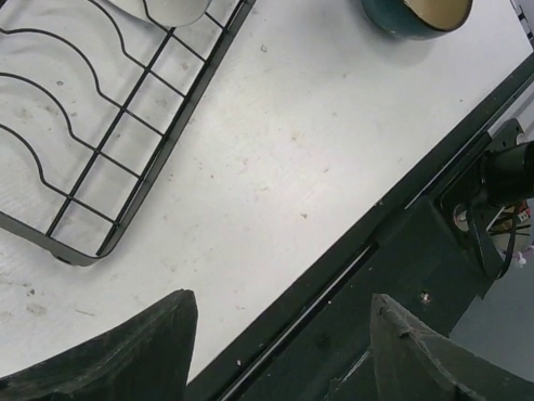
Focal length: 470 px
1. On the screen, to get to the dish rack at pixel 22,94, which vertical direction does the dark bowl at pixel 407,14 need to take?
down
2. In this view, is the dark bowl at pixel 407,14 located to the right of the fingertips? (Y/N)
Y
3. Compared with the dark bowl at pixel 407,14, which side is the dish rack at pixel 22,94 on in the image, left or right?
left
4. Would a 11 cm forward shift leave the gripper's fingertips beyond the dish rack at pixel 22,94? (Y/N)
N
